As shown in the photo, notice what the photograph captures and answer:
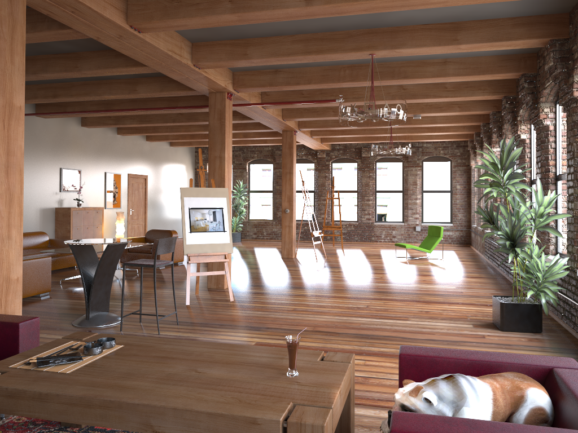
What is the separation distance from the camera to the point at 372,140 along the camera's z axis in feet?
47.6

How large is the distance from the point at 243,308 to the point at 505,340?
10.1 feet

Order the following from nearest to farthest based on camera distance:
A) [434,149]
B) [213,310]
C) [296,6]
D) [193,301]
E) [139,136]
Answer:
[296,6], [213,310], [193,301], [139,136], [434,149]

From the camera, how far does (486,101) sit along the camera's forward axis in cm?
961

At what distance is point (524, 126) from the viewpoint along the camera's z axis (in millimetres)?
7973

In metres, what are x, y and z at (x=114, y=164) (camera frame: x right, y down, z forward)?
(-4.60, -0.77, 13.17)

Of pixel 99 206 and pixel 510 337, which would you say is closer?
pixel 510 337

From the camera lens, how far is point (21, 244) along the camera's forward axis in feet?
12.4

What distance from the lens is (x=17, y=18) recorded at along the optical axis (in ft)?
12.3

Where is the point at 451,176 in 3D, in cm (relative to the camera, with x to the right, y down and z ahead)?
(516, -53, 1591)

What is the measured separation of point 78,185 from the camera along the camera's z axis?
11.7 metres

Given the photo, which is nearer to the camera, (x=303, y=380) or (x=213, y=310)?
(x=303, y=380)

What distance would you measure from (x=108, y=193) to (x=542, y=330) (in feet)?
34.8

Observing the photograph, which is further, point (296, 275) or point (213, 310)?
point (296, 275)

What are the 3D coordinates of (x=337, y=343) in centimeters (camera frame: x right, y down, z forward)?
(47, 146, 484)

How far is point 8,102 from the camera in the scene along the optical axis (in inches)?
144

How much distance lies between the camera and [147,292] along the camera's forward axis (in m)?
7.45

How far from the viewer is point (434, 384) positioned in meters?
2.12

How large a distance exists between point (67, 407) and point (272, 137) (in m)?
11.9

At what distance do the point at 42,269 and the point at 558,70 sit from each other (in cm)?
702

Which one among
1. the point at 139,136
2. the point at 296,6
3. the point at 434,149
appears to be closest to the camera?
the point at 296,6

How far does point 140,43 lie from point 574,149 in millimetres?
4759

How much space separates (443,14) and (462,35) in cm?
37
